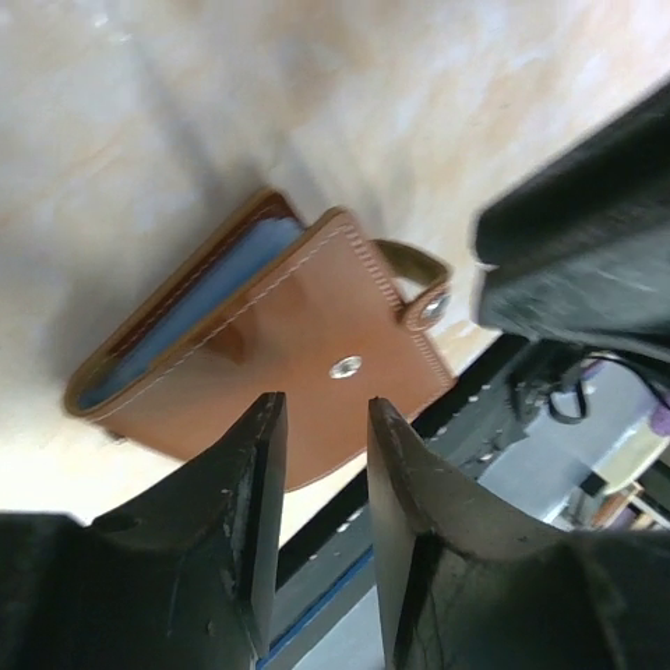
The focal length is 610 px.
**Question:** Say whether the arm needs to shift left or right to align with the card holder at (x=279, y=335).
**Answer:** left

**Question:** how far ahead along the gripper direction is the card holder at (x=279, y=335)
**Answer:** 0.6 inches

